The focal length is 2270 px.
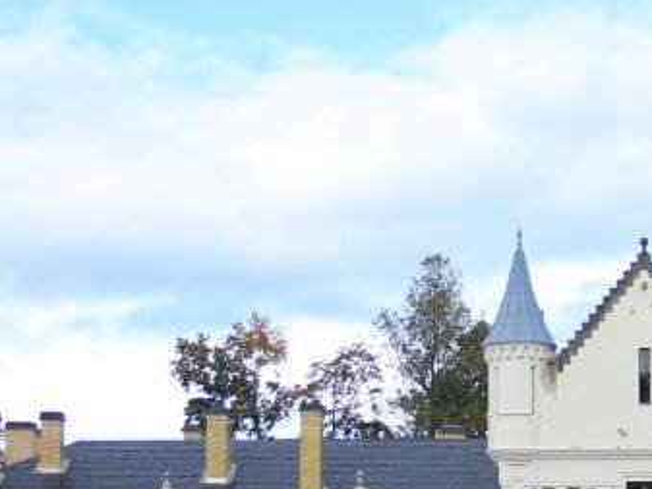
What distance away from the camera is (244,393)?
6867 cm

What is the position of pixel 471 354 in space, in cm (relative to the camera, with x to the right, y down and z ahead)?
(468, 357, 7361)

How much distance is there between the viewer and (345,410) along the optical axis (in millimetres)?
72444

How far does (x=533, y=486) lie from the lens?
1809 inches

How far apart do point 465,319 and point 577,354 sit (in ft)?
95.0

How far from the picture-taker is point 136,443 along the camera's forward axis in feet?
176

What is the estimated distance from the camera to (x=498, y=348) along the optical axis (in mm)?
46699

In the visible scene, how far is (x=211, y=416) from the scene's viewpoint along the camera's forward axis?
5161 cm

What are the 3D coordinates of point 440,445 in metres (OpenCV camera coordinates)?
(2.60, 4.61, 52.03)

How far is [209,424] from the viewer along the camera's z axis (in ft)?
170

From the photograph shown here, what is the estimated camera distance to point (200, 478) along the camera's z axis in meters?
51.9

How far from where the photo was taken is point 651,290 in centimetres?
4660

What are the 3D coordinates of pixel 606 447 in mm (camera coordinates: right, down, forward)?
(5680, 4129, 45875)

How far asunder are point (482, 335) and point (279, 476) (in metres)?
23.4
